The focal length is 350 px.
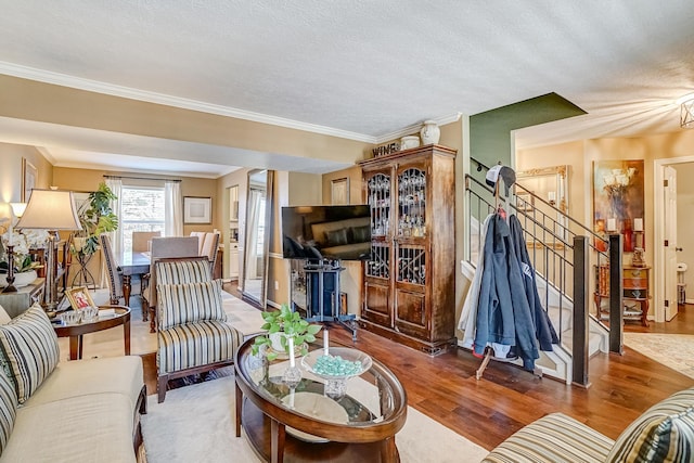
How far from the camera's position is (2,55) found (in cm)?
242

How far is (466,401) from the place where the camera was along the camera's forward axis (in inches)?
101

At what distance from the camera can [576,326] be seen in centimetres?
281

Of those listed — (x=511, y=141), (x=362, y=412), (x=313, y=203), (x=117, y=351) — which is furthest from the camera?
(x=313, y=203)

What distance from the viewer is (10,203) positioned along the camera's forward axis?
377 centimetres

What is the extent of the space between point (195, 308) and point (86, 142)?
1.92 m

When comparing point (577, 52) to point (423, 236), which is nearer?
point (577, 52)

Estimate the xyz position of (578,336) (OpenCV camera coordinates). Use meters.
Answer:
(1.85, 0.84, 2.79)

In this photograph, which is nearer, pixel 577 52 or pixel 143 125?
pixel 577 52

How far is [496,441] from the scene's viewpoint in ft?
6.82

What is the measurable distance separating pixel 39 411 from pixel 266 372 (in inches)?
40.9

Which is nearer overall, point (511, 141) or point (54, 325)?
point (54, 325)

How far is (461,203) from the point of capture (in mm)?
3719

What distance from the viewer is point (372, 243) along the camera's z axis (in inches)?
168

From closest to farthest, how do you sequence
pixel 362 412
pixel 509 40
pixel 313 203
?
1. pixel 362 412
2. pixel 509 40
3. pixel 313 203

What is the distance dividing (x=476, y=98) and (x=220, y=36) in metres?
2.23

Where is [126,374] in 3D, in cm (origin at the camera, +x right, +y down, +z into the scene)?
(-127, 83, 202)

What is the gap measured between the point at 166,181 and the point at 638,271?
27.8 ft

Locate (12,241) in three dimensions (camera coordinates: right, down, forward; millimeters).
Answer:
(-2563, 75, 2684)

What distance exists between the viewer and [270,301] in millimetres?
5586

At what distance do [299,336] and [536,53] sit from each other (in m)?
2.44

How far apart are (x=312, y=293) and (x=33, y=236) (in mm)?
2830

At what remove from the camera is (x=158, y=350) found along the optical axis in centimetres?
260
